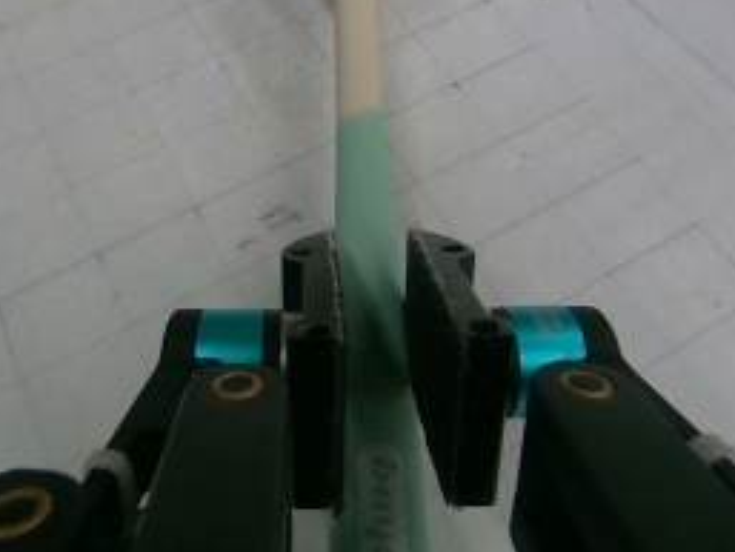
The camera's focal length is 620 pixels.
The depth at the spot at pixel [416, 407] is 9.0 centimeters.
The spot at pixel [35, 213] appears at a camera distance of 13.8 centimeters.
The camera is separated from the spot at pixel [184, 32] by 16.1 centimeters.
Looking through the camera, the spot at pixel [676, 387] is about 12.8 centimeters away.
The direct distance between the spot at pixel [58, 459] and the spot at pixel [230, 241] works out to 5.6 centimeters.
The depth at the spot at pixel [58, 459] is 11.7 centimeters.
From the look of it, the spot at pixel [230, 241] is 13.7 centimeters from the camera.
